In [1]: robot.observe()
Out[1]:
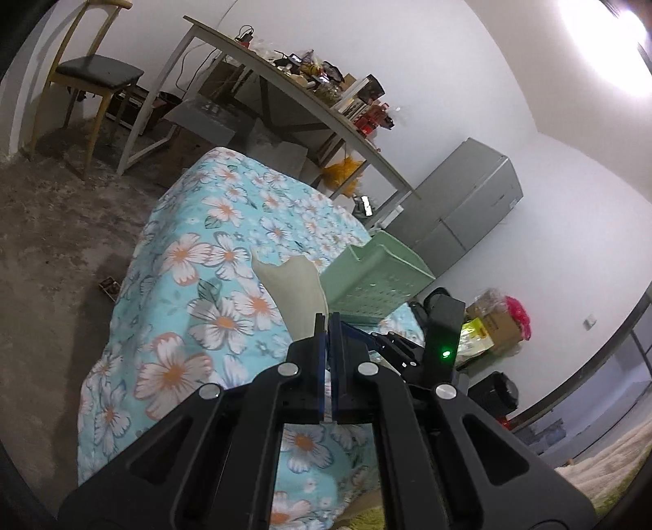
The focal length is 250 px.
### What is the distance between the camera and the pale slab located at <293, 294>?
13cm

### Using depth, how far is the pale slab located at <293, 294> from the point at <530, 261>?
250cm

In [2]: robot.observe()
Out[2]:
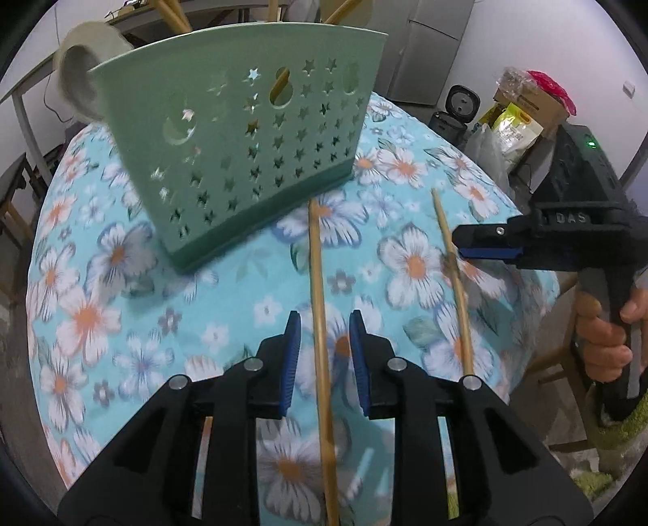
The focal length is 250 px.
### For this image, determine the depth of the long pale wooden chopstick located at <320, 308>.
15cm

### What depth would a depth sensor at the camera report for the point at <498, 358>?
15cm

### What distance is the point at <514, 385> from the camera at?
14cm

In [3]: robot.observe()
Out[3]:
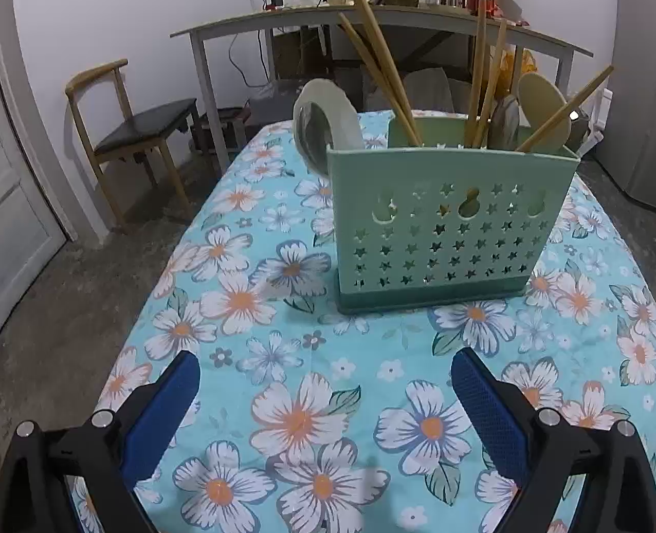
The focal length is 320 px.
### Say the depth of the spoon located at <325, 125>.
20cm

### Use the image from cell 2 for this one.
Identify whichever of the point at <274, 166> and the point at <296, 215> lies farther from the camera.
The point at <296, 215>

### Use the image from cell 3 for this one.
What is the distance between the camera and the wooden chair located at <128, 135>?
91cm

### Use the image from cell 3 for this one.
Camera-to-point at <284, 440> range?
19cm

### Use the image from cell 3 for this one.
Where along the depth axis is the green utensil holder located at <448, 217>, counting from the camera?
20cm

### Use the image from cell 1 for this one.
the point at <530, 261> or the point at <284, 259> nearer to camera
The point at <284, 259>

